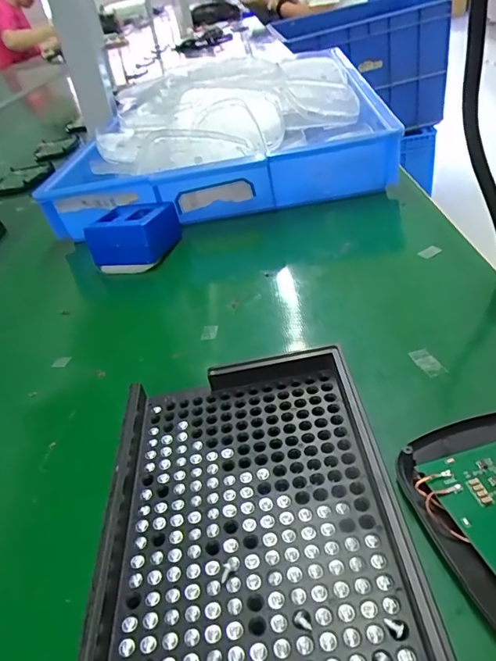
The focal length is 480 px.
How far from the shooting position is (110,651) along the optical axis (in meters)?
0.129

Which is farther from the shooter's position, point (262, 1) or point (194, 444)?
point (262, 1)

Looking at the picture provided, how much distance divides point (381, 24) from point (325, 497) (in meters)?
1.702

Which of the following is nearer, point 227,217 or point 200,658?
point 200,658

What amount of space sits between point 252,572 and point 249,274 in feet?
0.972

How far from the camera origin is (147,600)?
138 mm

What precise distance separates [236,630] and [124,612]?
0.034 metres

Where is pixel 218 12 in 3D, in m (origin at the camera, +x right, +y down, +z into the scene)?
(-0.153, -1.665, 2.484)

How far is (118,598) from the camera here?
0.140 metres

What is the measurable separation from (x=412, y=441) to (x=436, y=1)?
179.0 cm

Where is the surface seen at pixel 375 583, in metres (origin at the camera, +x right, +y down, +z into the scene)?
(0.035, 0.069, 0.130)

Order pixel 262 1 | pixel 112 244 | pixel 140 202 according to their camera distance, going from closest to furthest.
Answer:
pixel 112 244 < pixel 140 202 < pixel 262 1

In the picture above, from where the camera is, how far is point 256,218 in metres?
0.383

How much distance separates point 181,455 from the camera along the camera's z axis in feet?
0.586

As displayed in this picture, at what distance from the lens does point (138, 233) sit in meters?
0.320

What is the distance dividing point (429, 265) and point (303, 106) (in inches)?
8.74

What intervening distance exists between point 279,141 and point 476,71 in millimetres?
232

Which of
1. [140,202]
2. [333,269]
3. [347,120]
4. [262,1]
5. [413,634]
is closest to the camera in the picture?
[413,634]

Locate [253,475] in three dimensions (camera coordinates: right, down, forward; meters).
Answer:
(0.002, 0.051, 0.165)

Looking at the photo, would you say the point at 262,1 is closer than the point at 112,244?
No

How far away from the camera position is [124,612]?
137 millimetres

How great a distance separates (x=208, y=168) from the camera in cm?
34.5

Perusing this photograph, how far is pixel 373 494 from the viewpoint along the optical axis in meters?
0.150
